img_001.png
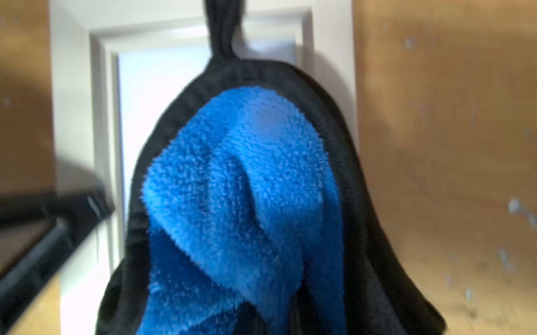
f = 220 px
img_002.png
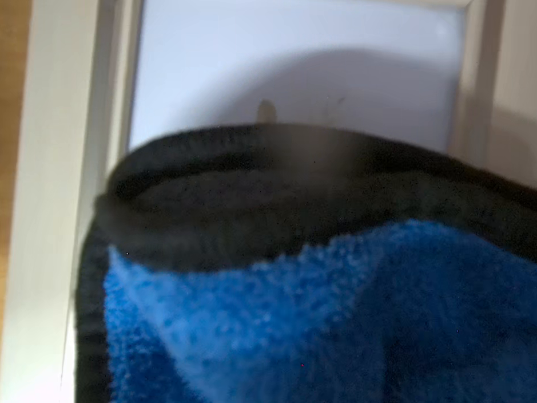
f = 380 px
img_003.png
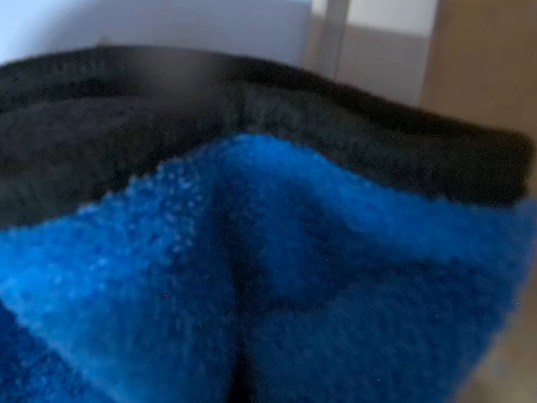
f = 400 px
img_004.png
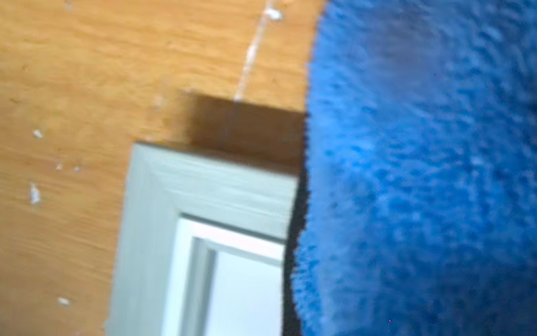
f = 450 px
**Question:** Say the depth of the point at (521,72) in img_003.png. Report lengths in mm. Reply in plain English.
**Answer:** The point at (521,72) in img_003.png has a depth from the camera of 111 millimeters.

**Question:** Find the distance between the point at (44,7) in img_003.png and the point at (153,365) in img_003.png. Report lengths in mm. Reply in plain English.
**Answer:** The point at (44,7) in img_003.png and the point at (153,365) in img_003.png are 97 millimeters apart.

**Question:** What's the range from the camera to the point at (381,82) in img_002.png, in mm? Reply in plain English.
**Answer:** The camera's distance to the point at (381,82) in img_002.png comes out to 112 millimeters.

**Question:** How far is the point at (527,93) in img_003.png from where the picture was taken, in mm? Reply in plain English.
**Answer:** The camera sees the point at (527,93) in img_003.png at a depth of 111 millimeters.

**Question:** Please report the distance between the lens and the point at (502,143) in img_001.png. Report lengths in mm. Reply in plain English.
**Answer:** As far as I can tell, the point at (502,143) in img_001.png is 110 millimeters from the camera.

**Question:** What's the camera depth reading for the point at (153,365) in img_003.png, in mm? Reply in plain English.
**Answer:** From the lens, the point at (153,365) in img_003.png is about 60 millimeters away.

